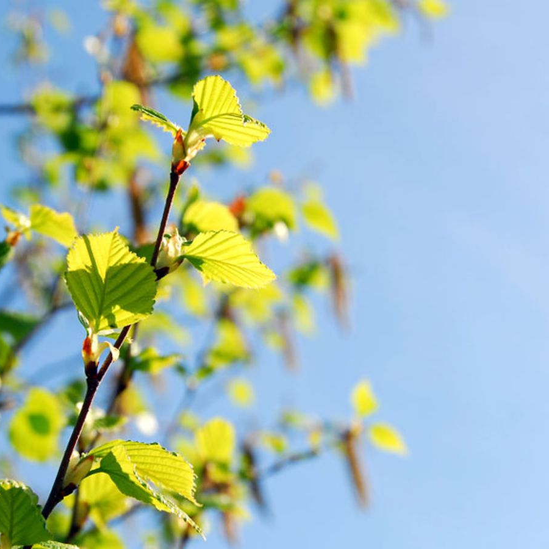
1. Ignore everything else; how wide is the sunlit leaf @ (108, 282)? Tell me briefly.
I'd say 2.9 centimetres.
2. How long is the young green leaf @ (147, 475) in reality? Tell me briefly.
3.5 centimetres, roughly.
